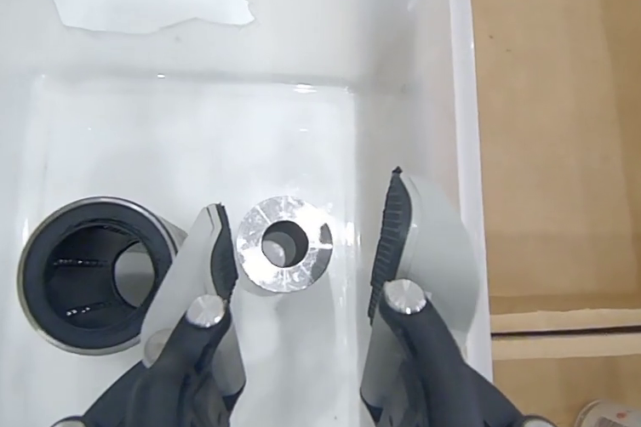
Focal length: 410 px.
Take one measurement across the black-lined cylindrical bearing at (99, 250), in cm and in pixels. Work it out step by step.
Real span ≈ 5.1 cm
Edges: (57, 346), (123, 199)
Span in the image = √((123 - 57)² + (346 - 199)²) = 161 px
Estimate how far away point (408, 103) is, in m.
0.17
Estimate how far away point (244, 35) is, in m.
0.18
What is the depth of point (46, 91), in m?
0.20
